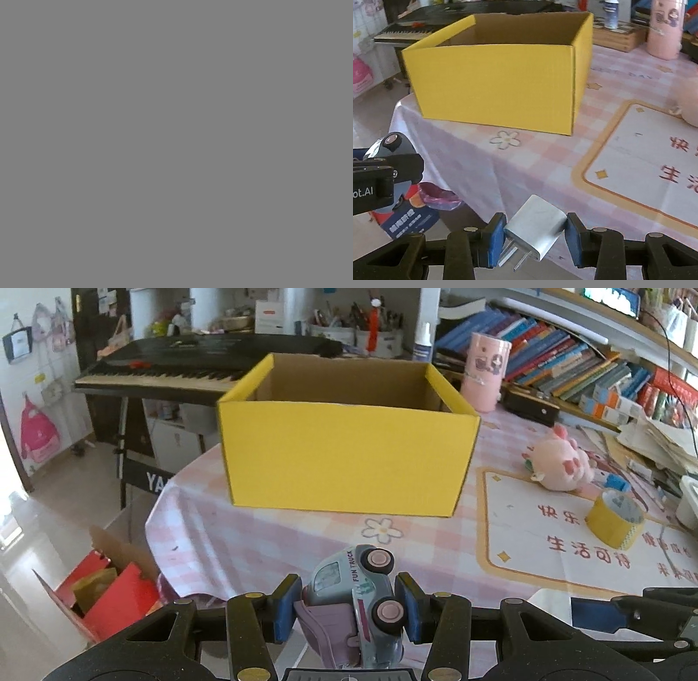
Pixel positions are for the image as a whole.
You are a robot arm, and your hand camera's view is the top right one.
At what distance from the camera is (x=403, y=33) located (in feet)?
3.125

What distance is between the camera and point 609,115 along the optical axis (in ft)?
1.147

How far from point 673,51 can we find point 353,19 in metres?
2.516

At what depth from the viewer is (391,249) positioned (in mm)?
73

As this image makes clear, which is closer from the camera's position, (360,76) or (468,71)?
(468,71)

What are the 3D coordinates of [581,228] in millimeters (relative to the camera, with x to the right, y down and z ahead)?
(25, 39, 106)

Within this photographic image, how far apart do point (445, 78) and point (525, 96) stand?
110 mm

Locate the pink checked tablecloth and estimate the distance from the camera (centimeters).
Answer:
(543,152), 29.9 centimeters

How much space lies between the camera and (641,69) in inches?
18.67

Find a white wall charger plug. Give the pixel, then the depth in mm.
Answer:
(536,232), 121 mm

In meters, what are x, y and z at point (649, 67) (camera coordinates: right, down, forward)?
(0.263, -0.159, 0.485)

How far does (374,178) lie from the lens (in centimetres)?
10.4

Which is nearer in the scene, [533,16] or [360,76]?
[533,16]

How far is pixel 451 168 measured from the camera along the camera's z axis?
16.48 inches

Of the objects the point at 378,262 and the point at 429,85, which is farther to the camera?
the point at 429,85

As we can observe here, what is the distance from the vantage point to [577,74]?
0.283 m

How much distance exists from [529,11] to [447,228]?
0.933 metres

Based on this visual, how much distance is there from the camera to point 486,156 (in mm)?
314

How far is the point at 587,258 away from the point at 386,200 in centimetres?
9.8
